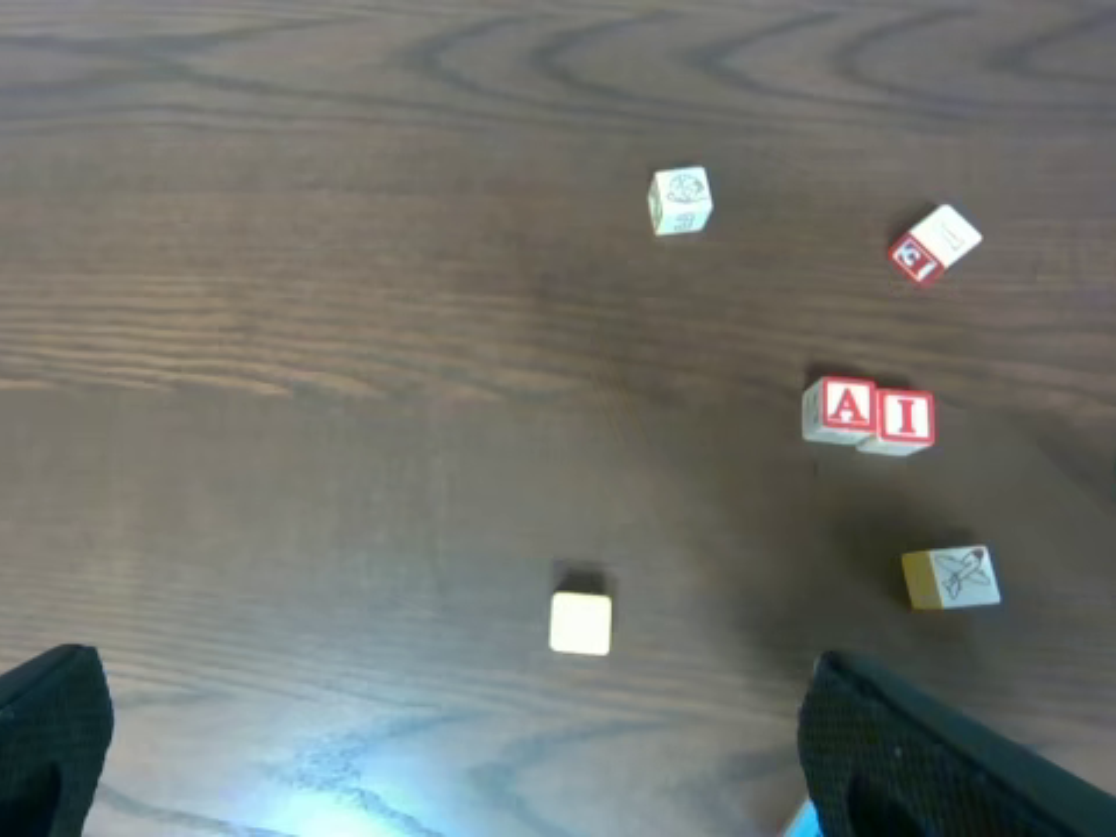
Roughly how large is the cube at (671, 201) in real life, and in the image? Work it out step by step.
Real size ≈ 3.5 cm
Edge pixels: (649, 204), (709, 197)
Apparent size = √((709 − 649)² + (204 − 197)²) = 60 px
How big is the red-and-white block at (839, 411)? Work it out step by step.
Real size ≈ 3.7 cm
Edge pixels: (839, 377), (839, 442)
Apparent size = 442 − 377 = 65 px
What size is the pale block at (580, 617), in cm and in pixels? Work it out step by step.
Real size ≈ 3.0 cm
Edge pixels: (578, 651), (583, 593)
Apparent size = √((583 − 578)² + (651 − 593)²) = 58 px
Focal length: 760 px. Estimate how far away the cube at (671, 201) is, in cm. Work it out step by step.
Depth = focal length × real size / apparent size = 760 × 3.5 / 60 = 44.3 cm
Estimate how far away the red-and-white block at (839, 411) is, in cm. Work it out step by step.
Depth = focal length × real size / apparent size = 760 × 3.7 / 65 = 43.3 cm
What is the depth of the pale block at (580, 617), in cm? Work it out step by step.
Depth = focal length × real size / apparent size = 760 × 3.0 / 58 = 39.3 cm
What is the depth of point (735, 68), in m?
0.51
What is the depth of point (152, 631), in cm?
44.6
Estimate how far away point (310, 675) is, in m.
0.43
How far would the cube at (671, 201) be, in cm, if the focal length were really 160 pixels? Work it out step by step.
Depth = focal length × real size / apparent size = 160 × 3.5 / 60 = 9.3 cm
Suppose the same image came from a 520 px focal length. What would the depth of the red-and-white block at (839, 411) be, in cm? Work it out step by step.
Depth = focal length × real size / apparent size = 520 × 3.7 / 65 = 29.6 cm
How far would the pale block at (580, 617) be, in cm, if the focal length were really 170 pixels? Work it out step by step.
Depth = focal length × real size / apparent size = 170 × 3.0 / 58 = 8.8 cm
